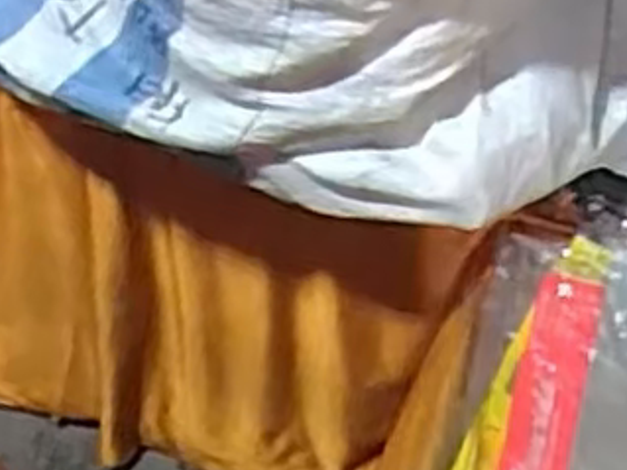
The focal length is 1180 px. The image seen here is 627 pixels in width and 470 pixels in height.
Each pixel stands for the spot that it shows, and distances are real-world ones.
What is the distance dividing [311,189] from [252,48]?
14.6 centimetres

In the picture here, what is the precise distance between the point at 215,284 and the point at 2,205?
0.257 meters

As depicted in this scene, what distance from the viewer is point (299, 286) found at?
1.221m

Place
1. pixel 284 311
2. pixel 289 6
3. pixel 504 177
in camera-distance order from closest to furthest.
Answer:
pixel 289 6 < pixel 504 177 < pixel 284 311

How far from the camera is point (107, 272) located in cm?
133.0

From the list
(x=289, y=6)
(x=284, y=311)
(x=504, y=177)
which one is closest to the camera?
(x=289, y=6)

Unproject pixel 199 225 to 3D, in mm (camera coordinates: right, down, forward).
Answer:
(-116, -10, 1199)

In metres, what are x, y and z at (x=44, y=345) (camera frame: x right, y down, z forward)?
(-0.338, 0.137, 1.479)

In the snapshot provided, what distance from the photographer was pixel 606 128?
0.982m

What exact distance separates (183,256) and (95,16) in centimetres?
38.3

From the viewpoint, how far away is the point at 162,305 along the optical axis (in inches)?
52.78

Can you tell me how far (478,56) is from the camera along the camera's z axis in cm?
85.9

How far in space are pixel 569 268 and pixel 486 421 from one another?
152mm

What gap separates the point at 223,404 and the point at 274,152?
0.597m

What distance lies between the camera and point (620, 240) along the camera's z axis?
1038 millimetres

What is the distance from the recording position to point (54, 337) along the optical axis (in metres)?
1.463

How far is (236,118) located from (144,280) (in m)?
0.466

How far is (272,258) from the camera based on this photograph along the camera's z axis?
3.947 ft

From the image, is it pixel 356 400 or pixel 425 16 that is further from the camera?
pixel 356 400

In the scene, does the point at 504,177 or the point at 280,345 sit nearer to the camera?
the point at 504,177

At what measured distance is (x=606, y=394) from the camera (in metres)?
0.924

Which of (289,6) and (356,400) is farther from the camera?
(356,400)

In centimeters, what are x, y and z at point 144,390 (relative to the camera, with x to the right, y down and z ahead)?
(-21.1, 19.2, 147.7)
